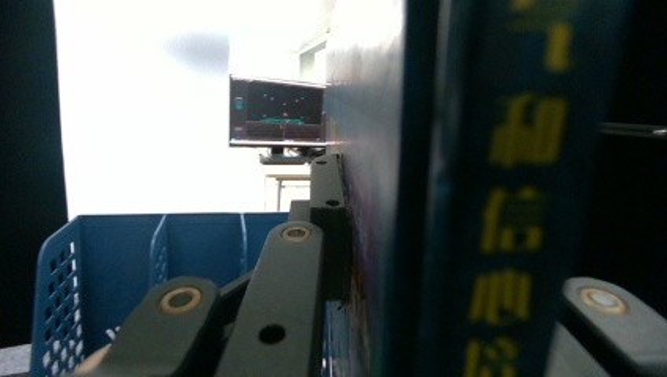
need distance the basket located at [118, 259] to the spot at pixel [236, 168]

138 centimetres

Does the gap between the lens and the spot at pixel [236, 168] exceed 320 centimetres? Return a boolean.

False

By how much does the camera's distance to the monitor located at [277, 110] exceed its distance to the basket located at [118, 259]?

147 centimetres

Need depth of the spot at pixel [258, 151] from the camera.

179 centimetres

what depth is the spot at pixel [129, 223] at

37 centimetres

